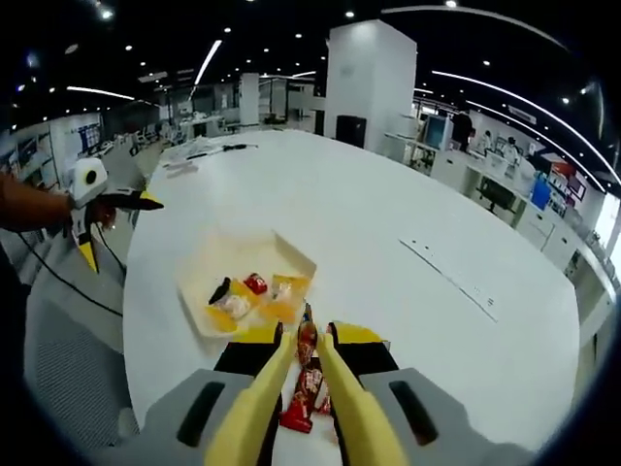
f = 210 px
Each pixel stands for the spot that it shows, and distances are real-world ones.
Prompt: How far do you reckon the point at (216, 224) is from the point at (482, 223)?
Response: approx. 84.6 centimeters

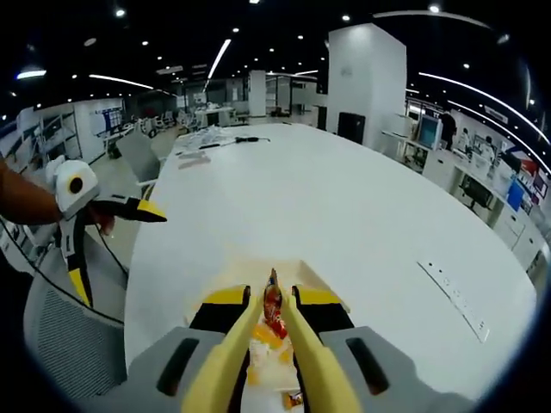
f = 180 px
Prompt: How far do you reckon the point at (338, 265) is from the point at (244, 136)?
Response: approx. 107.6 centimeters

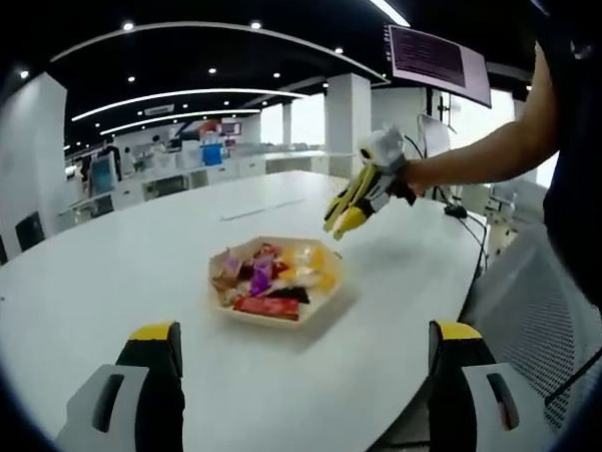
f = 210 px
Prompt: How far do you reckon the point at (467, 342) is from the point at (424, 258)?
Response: approx. 35.4 centimeters

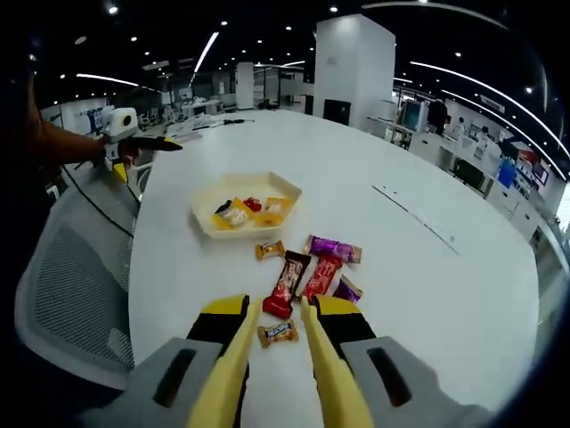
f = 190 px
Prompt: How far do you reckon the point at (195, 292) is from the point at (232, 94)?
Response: approx. 685.5 centimeters

